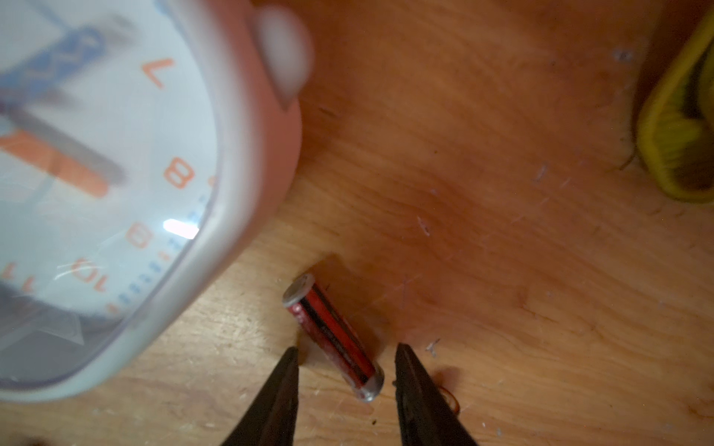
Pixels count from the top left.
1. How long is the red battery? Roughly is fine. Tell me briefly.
Maybe 5 centimetres.
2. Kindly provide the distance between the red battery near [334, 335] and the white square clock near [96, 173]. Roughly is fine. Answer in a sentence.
It's about 7 centimetres.
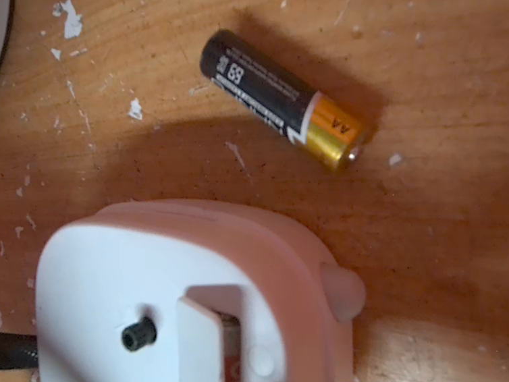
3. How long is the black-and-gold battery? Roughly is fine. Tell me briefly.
Maybe 5 centimetres.
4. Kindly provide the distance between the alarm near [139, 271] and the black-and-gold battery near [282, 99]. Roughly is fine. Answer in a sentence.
It's about 5 centimetres.
